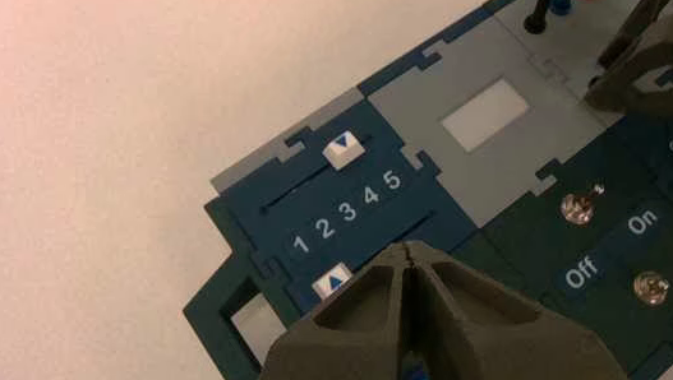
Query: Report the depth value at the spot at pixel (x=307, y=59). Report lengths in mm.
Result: It's about 410 mm away.
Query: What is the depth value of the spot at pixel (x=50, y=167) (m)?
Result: Maybe 0.384 m.
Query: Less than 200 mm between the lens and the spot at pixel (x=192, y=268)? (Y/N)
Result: N
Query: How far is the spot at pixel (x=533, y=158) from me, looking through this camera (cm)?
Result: Its depth is about 30.1 cm.
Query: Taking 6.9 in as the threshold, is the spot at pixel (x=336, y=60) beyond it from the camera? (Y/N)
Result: Y
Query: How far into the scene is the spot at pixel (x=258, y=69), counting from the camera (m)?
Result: That's 0.408 m.
